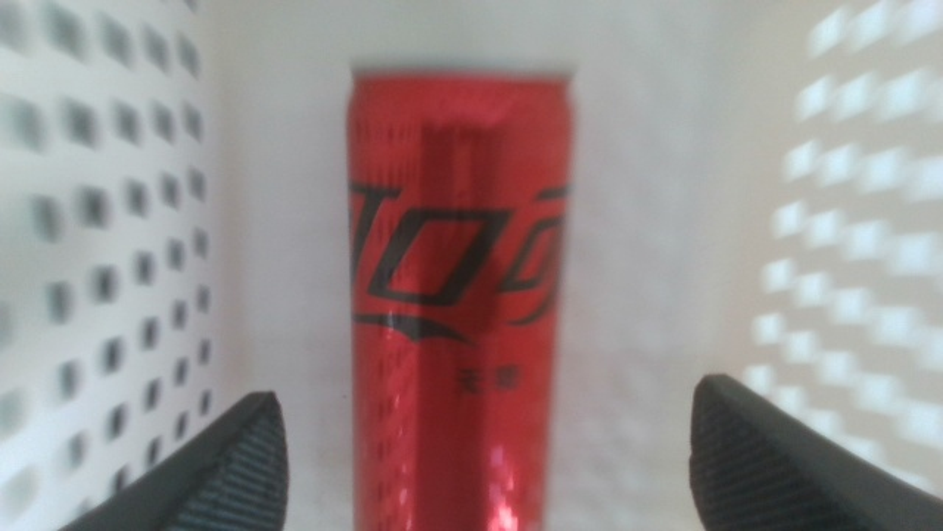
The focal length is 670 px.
estimated depth of the slim red soda can at pixel (458, 280)	16 cm.
TCP correction for the slim red soda can at pixel (458, 280)	Left by 1 cm, then up by 1 cm.
